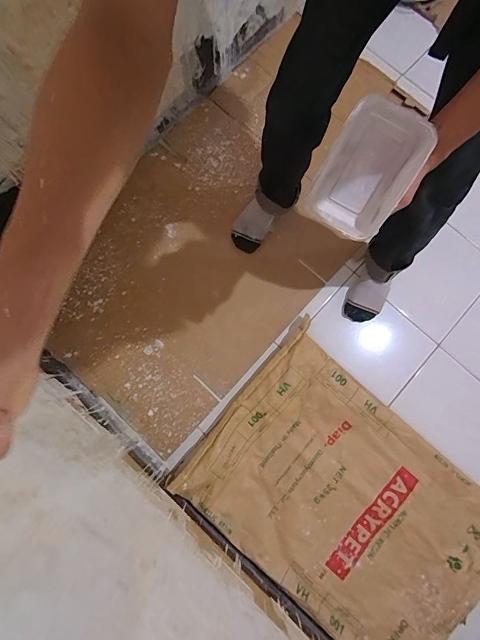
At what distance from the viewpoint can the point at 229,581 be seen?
0.728 metres

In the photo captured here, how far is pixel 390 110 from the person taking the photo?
517mm

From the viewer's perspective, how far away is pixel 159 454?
947 millimetres

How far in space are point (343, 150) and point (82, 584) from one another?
2.208ft

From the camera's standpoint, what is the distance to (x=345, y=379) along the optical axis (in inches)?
37.76

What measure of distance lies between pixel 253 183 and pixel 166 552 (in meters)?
0.931

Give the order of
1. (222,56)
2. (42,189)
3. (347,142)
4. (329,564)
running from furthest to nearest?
(222,56)
(329,564)
(347,142)
(42,189)

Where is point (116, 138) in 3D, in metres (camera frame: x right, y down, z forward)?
(-0.093, -0.137, 0.276)

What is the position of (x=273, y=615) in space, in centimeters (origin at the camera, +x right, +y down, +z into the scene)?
(7.1, 61.9, 76.6)

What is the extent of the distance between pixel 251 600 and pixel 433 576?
1.568 ft

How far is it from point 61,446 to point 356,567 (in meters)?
0.753

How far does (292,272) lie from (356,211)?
0.465m

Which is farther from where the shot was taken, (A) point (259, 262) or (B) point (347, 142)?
(A) point (259, 262)

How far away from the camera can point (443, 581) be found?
88.5cm

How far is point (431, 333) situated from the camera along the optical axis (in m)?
1.050

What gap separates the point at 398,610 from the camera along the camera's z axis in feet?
2.901

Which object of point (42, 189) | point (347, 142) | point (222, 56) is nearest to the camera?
point (42, 189)

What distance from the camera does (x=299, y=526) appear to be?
2.981 ft

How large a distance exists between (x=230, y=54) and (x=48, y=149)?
1.051 metres

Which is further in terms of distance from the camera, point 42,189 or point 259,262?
point 259,262

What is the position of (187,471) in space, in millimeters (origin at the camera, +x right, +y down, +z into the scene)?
(-125, 364, 877)

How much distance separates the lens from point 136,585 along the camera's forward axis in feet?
1.646
